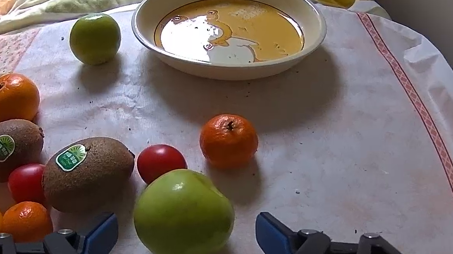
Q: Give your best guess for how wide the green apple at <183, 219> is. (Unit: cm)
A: About 4.9 centimetres
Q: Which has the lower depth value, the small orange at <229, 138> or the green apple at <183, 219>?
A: The green apple
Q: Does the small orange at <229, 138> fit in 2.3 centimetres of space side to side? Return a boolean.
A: False
